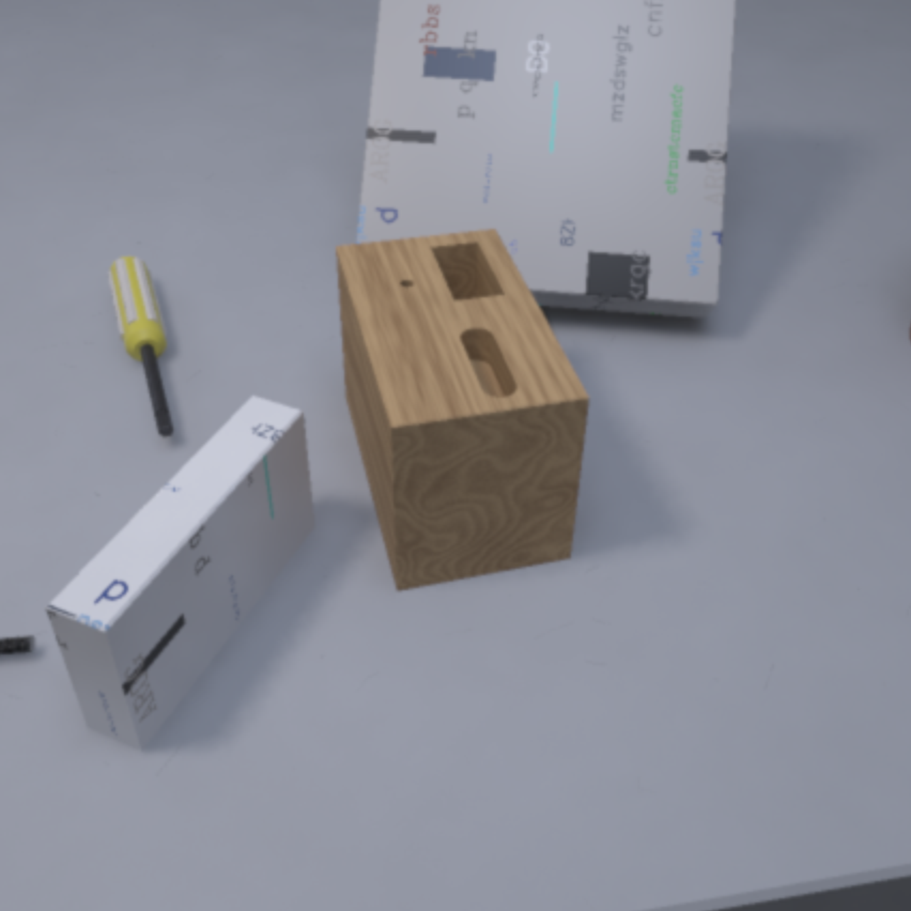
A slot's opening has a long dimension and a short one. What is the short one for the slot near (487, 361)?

Approx. 1cm

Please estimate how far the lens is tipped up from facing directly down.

Approx. 48°

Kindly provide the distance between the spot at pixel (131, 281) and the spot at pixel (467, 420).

Approx. 21cm

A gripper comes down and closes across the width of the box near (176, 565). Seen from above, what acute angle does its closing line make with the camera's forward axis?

Approx. 66°

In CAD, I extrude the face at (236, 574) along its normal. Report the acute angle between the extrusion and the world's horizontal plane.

Approx. 0°

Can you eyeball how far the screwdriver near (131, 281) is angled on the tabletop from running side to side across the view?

Approx. 70°

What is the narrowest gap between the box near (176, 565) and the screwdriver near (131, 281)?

Approx. 5cm

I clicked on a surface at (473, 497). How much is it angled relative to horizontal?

Approx. 90°

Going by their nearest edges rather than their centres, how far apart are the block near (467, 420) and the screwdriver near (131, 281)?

Approx. 6cm

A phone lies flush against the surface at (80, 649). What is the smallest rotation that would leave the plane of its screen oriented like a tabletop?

Approx. 90°

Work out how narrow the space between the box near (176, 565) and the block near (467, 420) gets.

Approx. 2cm

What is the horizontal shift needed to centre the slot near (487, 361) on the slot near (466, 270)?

Approx. 5cm

